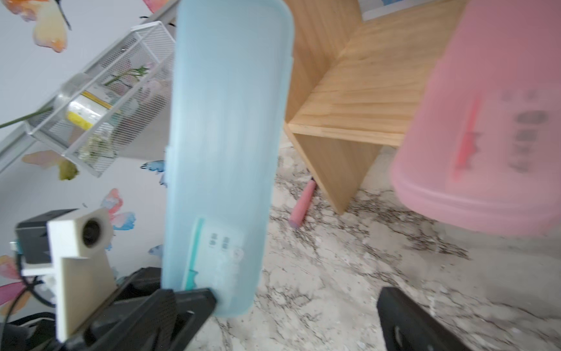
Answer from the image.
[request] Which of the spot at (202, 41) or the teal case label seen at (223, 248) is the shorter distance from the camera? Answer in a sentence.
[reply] The spot at (202, 41) sits closer.
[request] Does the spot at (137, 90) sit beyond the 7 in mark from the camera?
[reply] Yep.
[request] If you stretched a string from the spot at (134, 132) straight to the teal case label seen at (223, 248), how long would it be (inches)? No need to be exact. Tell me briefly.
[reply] About 14 in apart.
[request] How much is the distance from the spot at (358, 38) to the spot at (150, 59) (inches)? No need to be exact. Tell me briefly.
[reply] ~17 in
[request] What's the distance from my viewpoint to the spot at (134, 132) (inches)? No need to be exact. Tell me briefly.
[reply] Roughly 15 in.
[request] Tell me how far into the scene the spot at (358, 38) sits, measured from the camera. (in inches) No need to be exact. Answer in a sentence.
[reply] The camera is 12 in from the spot at (358, 38).
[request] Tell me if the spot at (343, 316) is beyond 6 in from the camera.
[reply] Yep.
